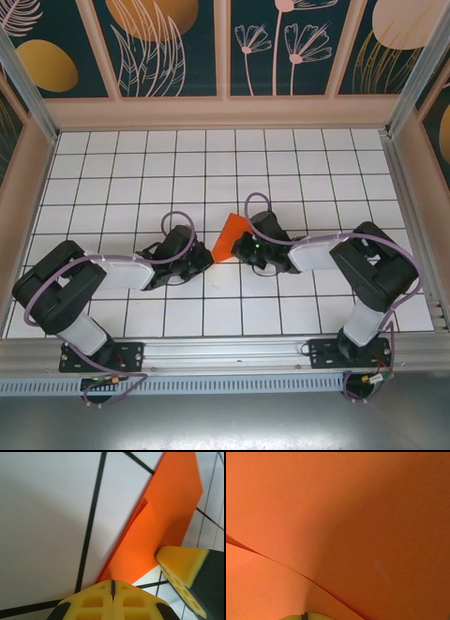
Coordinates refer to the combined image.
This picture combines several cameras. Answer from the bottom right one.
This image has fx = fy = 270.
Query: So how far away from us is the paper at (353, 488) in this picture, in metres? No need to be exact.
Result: About 0.07 m.
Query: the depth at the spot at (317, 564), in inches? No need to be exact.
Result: About 3 in.
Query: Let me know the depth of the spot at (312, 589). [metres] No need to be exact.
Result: About 0.09 m.
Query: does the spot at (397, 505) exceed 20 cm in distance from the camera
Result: No.
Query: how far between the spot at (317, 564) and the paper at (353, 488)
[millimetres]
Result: About 28 mm.
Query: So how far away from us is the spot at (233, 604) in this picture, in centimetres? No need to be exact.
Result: About 12 cm.
